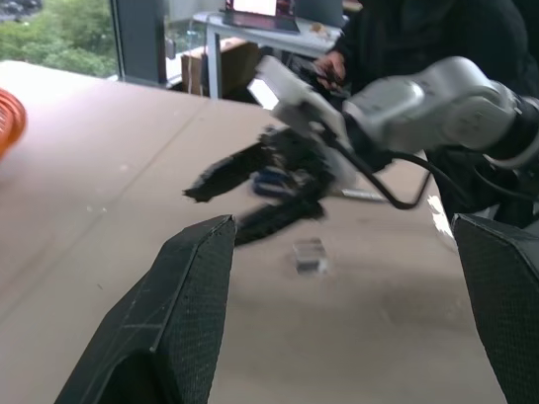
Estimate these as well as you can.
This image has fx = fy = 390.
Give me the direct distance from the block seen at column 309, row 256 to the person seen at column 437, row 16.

Approximately 0.737 m

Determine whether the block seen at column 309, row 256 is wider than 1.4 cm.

Yep

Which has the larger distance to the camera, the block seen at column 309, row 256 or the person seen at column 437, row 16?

The person

